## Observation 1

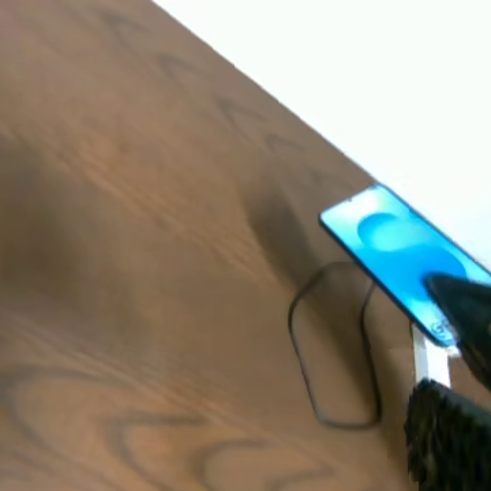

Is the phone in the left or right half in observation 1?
right
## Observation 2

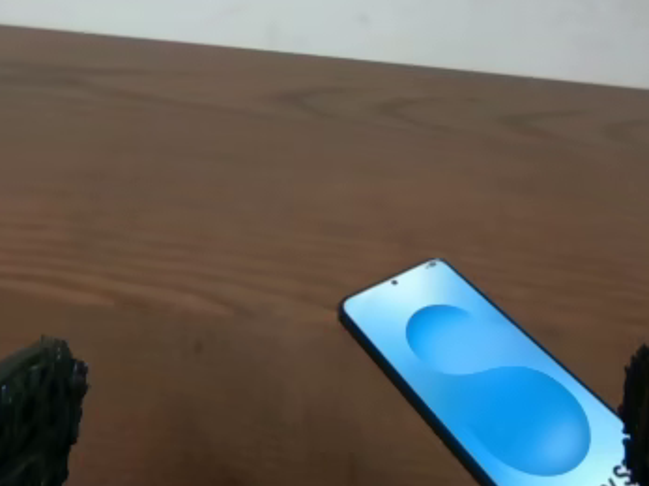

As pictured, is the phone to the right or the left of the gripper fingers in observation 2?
right
